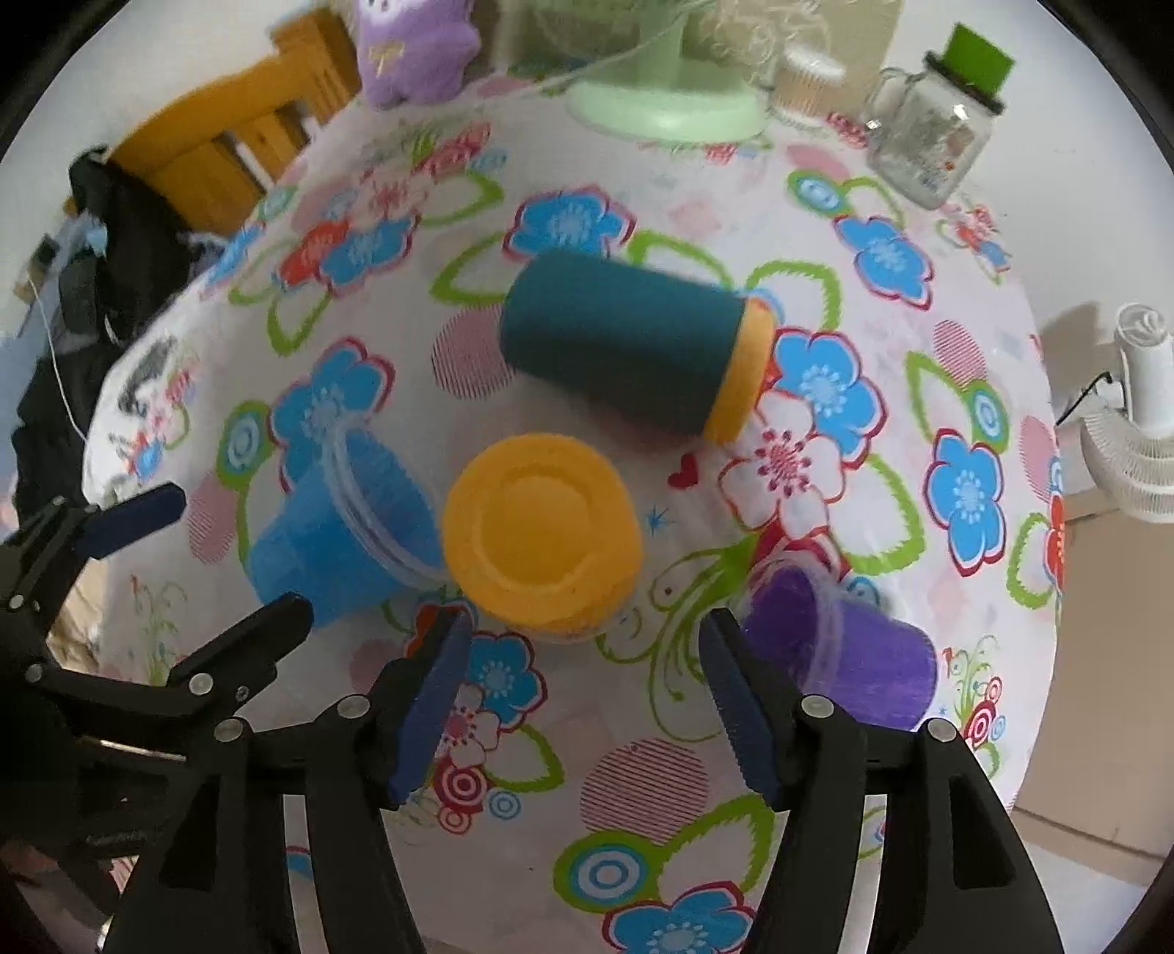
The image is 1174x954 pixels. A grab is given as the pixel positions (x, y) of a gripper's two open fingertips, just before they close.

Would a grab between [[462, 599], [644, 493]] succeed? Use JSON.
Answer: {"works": true}

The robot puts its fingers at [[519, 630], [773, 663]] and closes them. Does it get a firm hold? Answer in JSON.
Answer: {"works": false, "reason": "finger_hits_object"}

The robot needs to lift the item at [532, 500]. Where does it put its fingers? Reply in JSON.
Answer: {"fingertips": [[476, 625], [627, 462]]}

